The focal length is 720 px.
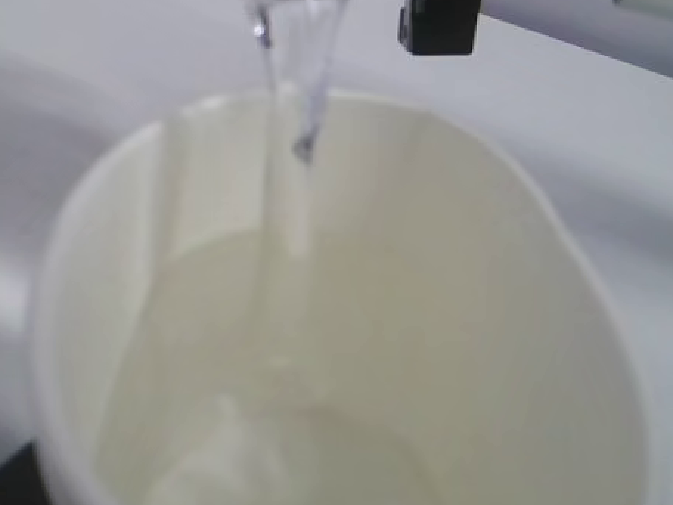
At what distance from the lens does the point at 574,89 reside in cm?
51.9

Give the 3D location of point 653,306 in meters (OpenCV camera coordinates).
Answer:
(0.134, 0.022, 0.324)

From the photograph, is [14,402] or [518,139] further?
[518,139]

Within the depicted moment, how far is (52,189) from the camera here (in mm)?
287

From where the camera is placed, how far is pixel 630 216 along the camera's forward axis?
0.387 metres

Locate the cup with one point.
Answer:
(526, 304)

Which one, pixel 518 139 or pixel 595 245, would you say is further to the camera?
pixel 518 139

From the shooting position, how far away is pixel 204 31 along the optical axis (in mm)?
444

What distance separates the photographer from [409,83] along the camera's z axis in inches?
18.08

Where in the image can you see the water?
(297, 142)

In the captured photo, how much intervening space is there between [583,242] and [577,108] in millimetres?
171

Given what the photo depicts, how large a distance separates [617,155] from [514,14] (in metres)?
0.233

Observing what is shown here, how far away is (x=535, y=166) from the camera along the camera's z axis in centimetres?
40.8

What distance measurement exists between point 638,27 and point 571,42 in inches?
2.02

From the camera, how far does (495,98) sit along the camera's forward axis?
18.59 inches

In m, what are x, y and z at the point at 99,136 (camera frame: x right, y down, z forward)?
(-0.109, -0.053, 0.325)

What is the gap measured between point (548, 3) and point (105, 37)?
1.250ft

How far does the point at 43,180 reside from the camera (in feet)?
0.951

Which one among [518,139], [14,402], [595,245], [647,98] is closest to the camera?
[14,402]
